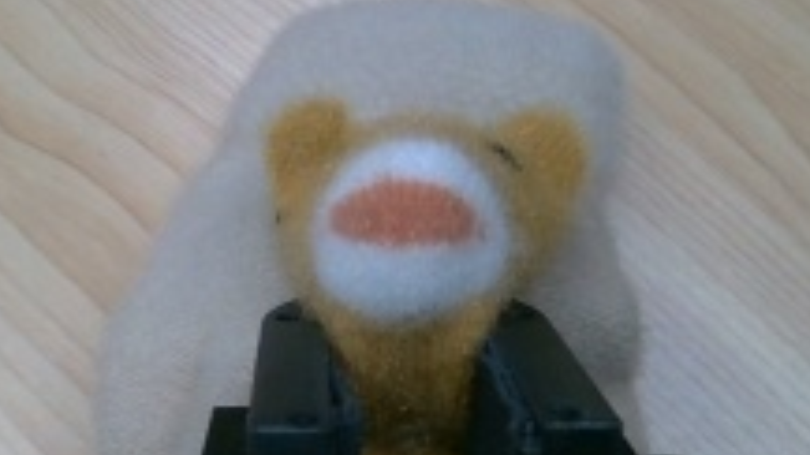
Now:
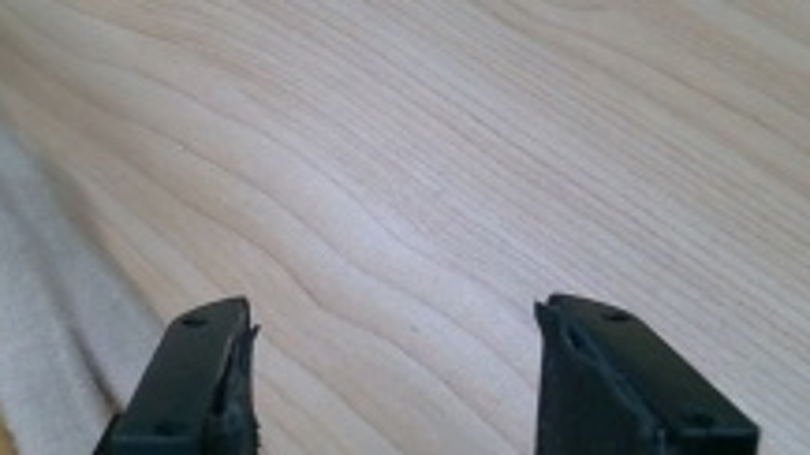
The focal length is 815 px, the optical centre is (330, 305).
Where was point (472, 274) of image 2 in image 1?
[175, 99]
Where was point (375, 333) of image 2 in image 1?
[64, 163]
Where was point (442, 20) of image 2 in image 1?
out of view
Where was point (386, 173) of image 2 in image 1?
out of view
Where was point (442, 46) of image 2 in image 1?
out of view
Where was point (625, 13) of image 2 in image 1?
out of view
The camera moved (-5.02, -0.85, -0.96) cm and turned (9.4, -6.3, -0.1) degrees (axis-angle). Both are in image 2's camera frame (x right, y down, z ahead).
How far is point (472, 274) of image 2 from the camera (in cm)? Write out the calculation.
In image 1: (175, 99)
Lens distortion: small
Without the rotation = (175, 99) rotated by (-9.4, 6.3, 0.1) degrees = (270, 239)
Parallax in x = 270 - 472 = -202 px
Pixels from centre = 270 - 330 = -60 px
Depth = (focal length * move right - pixels from centre * move ahead) / parallax = (815 * (-5.02) - (-60) * (-0.96)) / (-202) = (-4091.3 - 57.6) / (-202) = -4148.9 / (-202) = 20.5 cm
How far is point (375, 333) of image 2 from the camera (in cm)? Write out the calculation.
In image 1: (64, 163)
Lens distortion: small
Without the rotation = (64, 163) rotated by (-9.4, 6.3, 0.1) degrees = (163, 300)
Parallax in x = 163 - 375 = -212 px
Pixels from centre = 163 - 330 = -167 px
Depth = (focal length * move right - pixels from centre * move ahead) / parallax = (815 * (-5.02) - (-167) * (-0.96)) / (-212) = (-4091.3 - 160.32) / (-212) = -4251.62 / (-212) = 20.1 cm
